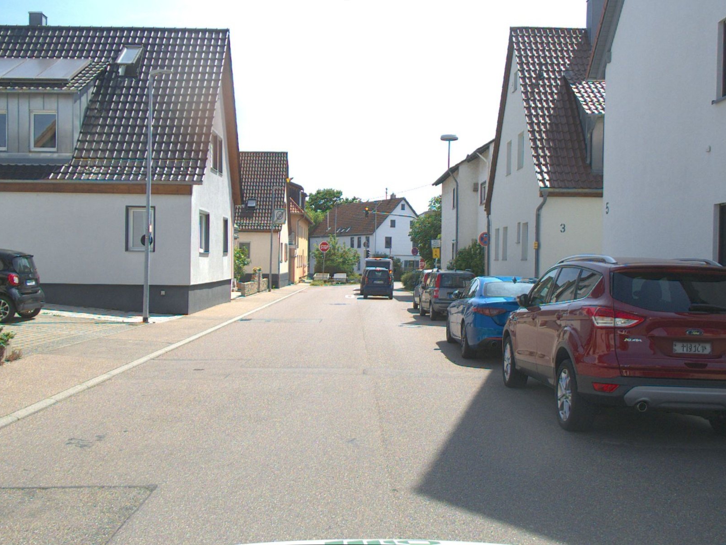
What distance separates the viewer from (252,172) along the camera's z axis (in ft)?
177

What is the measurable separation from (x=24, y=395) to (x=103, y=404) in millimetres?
1079

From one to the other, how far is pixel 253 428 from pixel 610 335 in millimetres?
3471

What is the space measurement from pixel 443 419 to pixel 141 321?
14.0 m

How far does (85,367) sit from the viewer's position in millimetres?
10951

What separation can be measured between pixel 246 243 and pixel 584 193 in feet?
107

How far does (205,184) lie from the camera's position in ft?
80.7

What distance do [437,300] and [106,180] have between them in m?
10.8

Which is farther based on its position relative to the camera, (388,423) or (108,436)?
(388,423)

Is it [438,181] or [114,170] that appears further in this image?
[438,181]

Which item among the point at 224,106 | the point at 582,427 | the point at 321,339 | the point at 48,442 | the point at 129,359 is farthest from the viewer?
the point at 224,106

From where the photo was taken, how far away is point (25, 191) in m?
22.3

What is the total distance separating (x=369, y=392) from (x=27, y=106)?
1849 centimetres

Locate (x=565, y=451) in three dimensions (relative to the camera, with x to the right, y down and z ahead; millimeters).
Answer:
(1770, 1496, 6476)

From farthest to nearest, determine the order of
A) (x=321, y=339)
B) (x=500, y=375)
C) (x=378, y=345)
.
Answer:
(x=321, y=339), (x=378, y=345), (x=500, y=375)

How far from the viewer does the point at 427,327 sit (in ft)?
65.8

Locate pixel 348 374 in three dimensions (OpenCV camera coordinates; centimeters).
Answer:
(-21, 142, 1078)

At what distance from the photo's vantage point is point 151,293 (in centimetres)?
2264

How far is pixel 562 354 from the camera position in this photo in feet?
23.9

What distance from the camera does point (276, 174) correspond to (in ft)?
177

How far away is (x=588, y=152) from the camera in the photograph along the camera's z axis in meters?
22.5

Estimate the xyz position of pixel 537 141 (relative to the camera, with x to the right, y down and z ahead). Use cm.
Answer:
(540, -388, 2285)

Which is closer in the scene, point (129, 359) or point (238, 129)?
point (129, 359)
